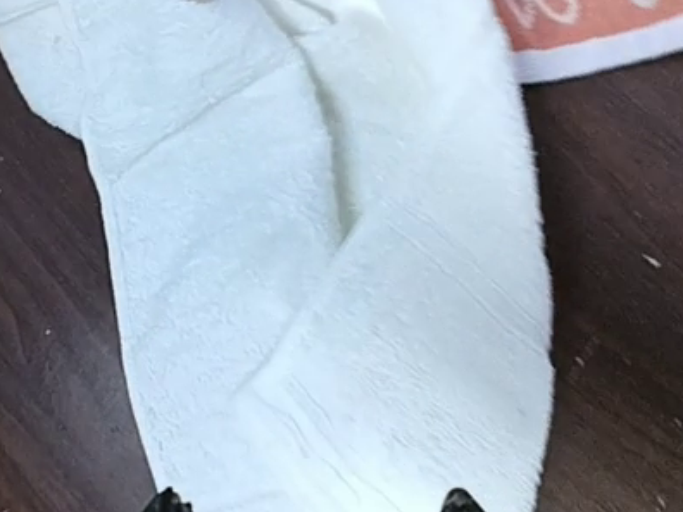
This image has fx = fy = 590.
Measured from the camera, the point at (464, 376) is 19.0 cm away.
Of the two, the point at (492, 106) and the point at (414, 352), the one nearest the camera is the point at (492, 106).
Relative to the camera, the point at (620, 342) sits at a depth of 19.3 cm.
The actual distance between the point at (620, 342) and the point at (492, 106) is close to 9.7 cm.
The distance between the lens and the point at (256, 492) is 20.6 cm.
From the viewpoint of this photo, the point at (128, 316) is 22.4 cm away.
